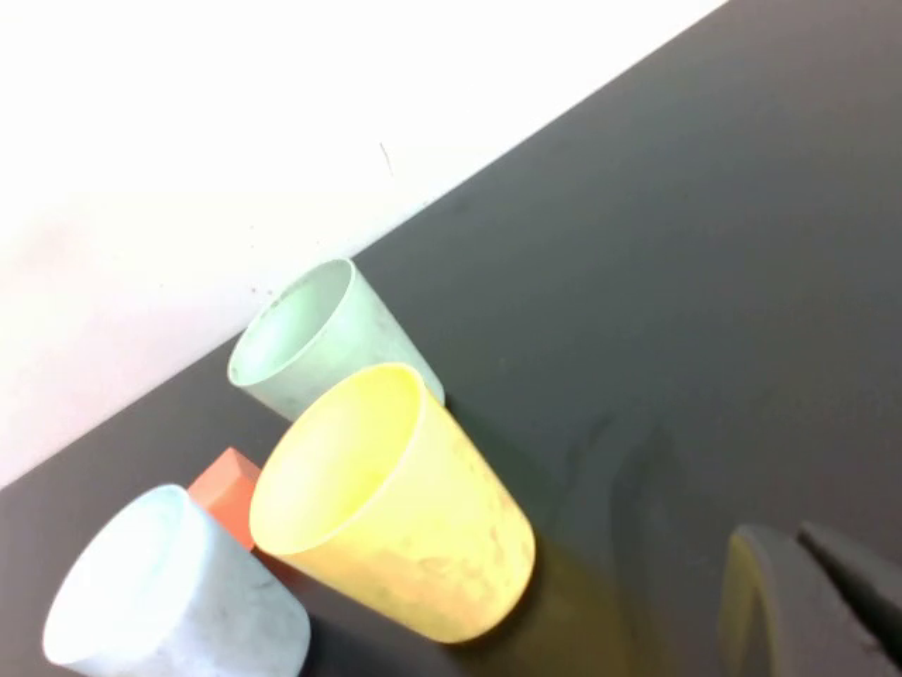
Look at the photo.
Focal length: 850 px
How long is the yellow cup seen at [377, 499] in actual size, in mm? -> Looks like 102 mm.
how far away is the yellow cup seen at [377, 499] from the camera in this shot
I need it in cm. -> Maybe 25.5 cm.
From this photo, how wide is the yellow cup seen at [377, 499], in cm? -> Around 6.8 cm, I'd say.
